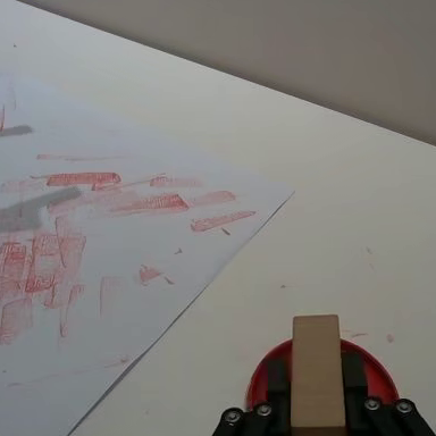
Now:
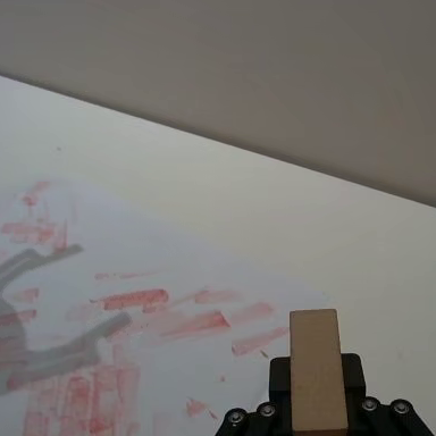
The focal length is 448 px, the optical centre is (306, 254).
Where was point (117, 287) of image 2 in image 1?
[63, 167]
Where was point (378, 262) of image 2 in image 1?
[345, 167]
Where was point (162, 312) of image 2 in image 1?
[114, 191]
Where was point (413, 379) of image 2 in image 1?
[381, 263]
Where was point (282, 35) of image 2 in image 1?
out of view
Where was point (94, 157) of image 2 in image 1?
[42, 56]
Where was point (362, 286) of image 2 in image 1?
[329, 185]
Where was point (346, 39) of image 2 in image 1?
out of view
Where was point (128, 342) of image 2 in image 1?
[74, 214]
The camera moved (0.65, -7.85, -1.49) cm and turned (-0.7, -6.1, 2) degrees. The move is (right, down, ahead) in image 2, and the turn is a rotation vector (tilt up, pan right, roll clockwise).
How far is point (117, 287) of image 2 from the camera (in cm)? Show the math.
Same point in image 1: (63, 167)
Lens distortion: small
With the camera's turn undone = (63, 167) rotated by (0.7, 6.1, -2) degrees = (118, 173)
Shift in y = 173 - 287 = -114 px
Pixels from centre = 173 - 254 = -81 px
Depth = (focal length * move down - pixels from centre * move ahead) / shift = (448 * (-7.85) - (-81) * (-1.49)) / (-114) = (-3516.8 - 120.69) / (-114) = -3637.49 / (-114) = 31.9 cm
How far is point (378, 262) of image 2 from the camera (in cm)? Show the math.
Same point in image 1: (345, 167)
Lens distortion: small
With the camera's turn undone = (345, 167) rotated by (0.7, 6.1, -2) degrees = (391, 158)
Shift in y = 158 - 262 = -104 px
Pixels from centre = 158 - 254 = -96 px
Depth = (focal length * move down - pixels from centre * move ahead) / shift = (448 * (-7.85) - (-96) * (-1.49)) / (-104) = (-3516.8 - 143.04) / (-104) = -3659.84 / (-104) = 35.2 cm
